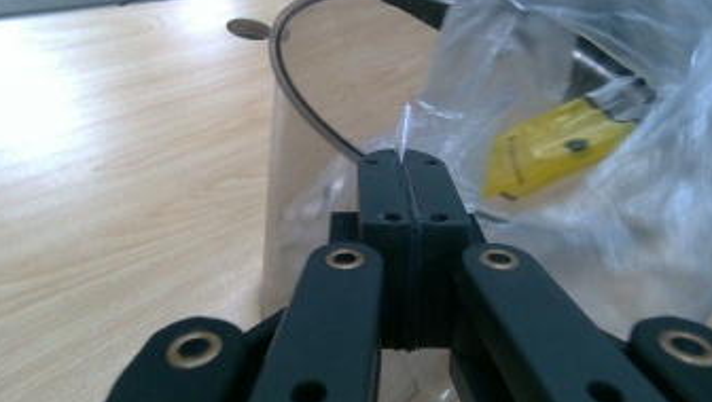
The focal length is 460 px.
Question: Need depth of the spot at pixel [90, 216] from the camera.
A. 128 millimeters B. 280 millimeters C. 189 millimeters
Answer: B. 280 millimeters

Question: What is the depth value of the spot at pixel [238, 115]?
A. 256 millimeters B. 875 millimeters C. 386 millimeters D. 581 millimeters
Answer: C. 386 millimeters

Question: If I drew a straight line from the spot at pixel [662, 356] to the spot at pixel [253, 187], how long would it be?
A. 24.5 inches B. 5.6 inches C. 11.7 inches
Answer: C. 11.7 inches

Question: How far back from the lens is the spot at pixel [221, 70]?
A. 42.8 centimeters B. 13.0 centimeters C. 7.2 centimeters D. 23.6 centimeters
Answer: A. 42.8 centimeters

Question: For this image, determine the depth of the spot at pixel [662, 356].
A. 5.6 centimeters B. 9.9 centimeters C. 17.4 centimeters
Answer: A. 5.6 centimeters

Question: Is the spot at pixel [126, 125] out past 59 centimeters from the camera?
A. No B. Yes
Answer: A. No

